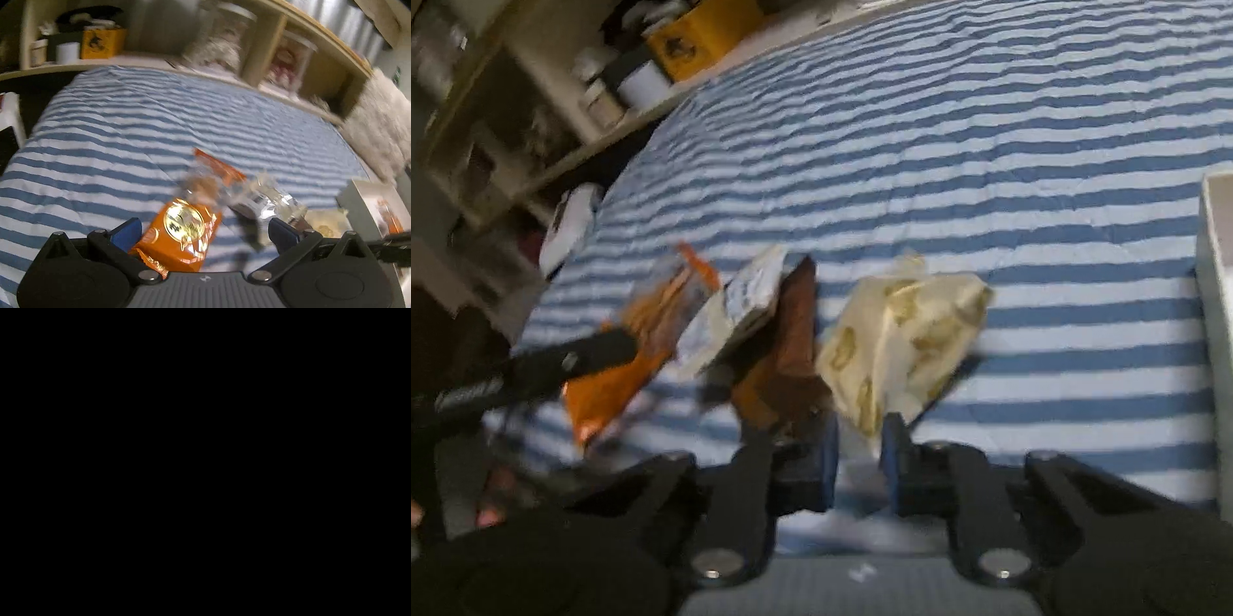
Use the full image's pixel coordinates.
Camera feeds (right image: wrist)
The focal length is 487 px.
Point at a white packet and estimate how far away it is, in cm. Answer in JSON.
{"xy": [738, 313], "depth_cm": 20.7}
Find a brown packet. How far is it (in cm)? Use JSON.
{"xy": [784, 358], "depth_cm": 20.5}
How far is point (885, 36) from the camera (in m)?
0.393
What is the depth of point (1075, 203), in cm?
21.6
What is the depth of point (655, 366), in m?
0.264
